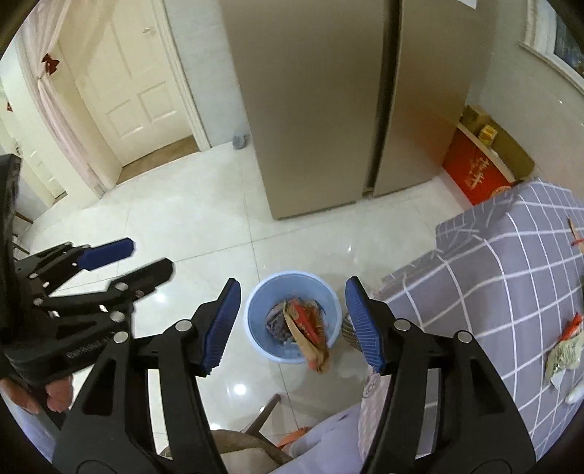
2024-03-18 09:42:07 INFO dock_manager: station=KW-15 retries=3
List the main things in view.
gripper, basin, checked cloth, door, tiled floor
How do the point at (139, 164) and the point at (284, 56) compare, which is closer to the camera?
The point at (284, 56)
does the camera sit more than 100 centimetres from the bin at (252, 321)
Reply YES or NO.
NO
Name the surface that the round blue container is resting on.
floor
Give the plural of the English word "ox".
oxen
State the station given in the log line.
KW-15
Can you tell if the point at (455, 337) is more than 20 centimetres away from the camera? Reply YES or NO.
NO
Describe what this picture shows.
A black gripper reaches into a room with a pale tiled floor, where a round container holding a few items sits near a surface draped in checked fabric.
